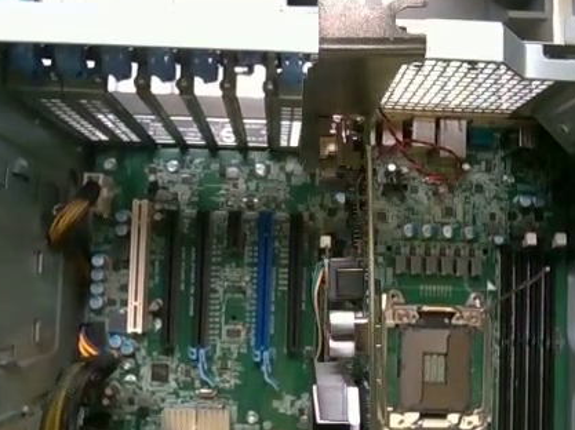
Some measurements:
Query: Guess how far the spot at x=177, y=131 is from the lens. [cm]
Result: Around 33.4 centimeters.
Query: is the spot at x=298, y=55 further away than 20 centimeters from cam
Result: yes
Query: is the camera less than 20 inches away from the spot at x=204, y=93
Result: yes
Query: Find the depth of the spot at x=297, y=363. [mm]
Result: Maybe 355 millimeters.
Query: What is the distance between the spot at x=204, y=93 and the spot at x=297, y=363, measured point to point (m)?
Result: It comes to 0.185 meters.
